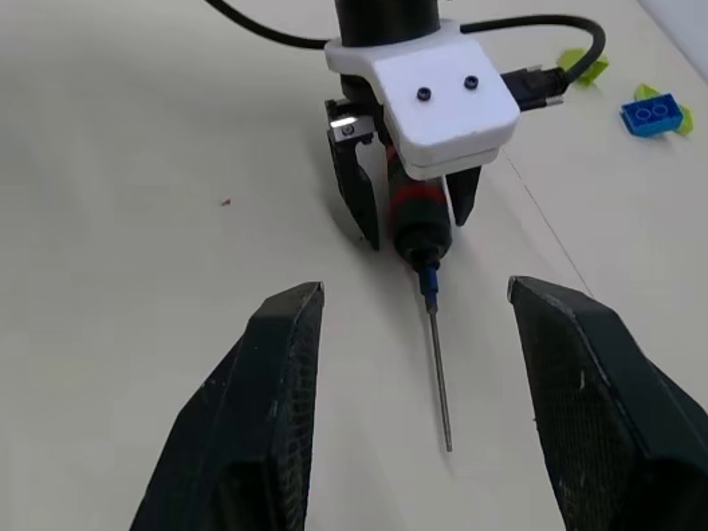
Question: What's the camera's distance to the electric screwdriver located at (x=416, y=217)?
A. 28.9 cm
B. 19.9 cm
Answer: A. 28.9 cm

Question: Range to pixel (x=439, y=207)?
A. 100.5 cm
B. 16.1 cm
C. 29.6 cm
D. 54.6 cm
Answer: C. 29.6 cm

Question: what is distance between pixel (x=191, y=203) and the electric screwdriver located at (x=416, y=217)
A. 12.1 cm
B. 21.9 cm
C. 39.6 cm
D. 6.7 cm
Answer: A. 12.1 cm

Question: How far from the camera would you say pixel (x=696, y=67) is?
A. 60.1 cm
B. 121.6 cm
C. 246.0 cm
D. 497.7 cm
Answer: A. 60.1 cm

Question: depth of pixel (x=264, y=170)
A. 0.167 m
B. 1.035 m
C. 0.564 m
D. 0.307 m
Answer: D. 0.307 m

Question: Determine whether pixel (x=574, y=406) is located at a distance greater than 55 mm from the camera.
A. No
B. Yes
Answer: B. Yes

